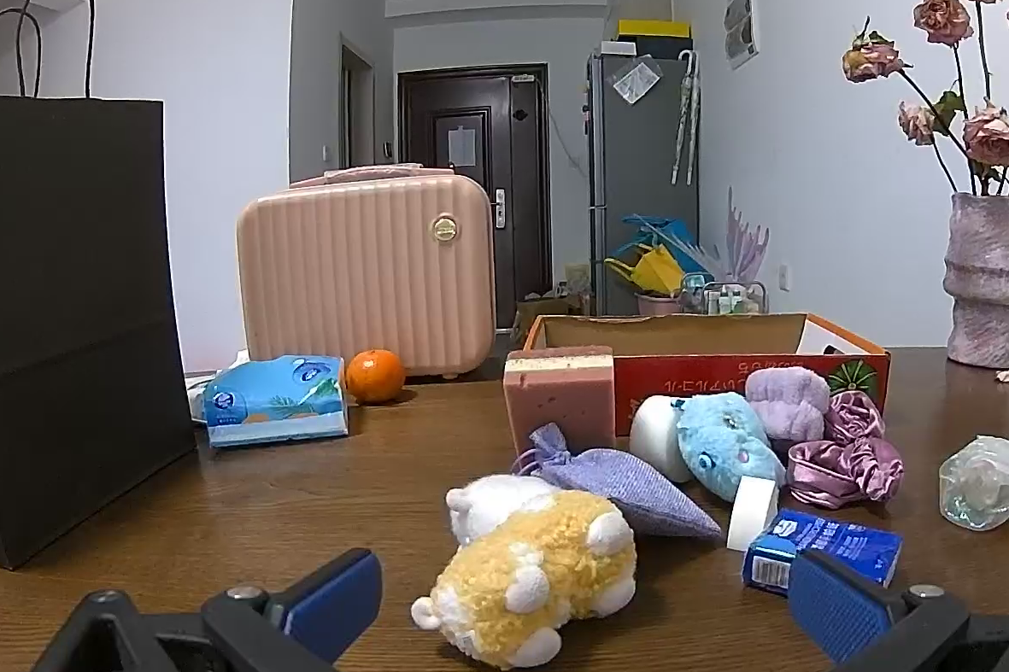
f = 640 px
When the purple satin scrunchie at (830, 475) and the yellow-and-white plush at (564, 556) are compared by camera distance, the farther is the purple satin scrunchie.
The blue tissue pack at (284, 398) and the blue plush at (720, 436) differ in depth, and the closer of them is the blue plush.
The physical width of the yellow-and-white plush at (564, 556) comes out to 5.2 cm.
